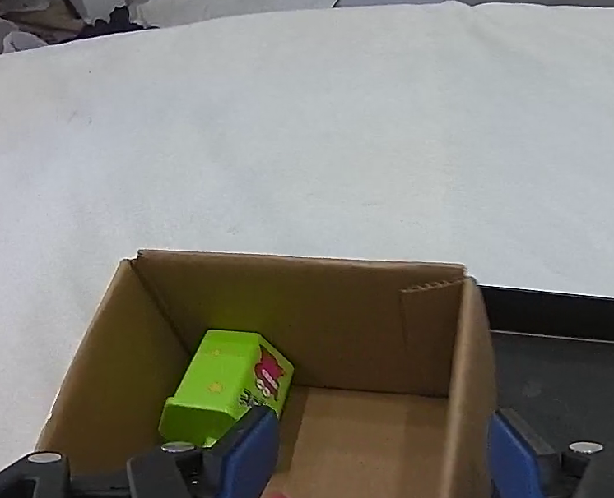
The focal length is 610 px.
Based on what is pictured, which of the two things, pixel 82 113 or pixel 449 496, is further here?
pixel 82 113

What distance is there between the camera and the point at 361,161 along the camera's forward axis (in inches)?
16.51

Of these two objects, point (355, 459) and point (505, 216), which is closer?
point (355, 459)

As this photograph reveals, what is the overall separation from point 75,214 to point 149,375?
226 millimetres

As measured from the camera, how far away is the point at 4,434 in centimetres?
31.4

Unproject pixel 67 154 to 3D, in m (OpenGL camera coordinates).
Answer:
(-0.212, 0.083, -0.510)

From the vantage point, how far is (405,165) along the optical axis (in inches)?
16.02

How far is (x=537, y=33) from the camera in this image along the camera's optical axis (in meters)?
0.491

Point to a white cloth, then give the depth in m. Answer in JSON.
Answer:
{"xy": [281, 140], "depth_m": 0.454}

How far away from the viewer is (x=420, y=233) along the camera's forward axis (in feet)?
1.194

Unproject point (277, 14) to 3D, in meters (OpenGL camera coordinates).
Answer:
(-0.035, 0.244, -0.608)

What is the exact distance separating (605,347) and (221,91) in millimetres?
379

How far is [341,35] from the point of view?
549 mm

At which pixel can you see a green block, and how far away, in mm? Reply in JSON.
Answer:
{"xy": [224, 386], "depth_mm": 246}

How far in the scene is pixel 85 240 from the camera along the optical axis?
42.0 centimetres

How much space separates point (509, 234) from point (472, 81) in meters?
0.165

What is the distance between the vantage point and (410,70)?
48.5 cm

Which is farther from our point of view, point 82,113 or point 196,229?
point 82,113

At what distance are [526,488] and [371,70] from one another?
447mm
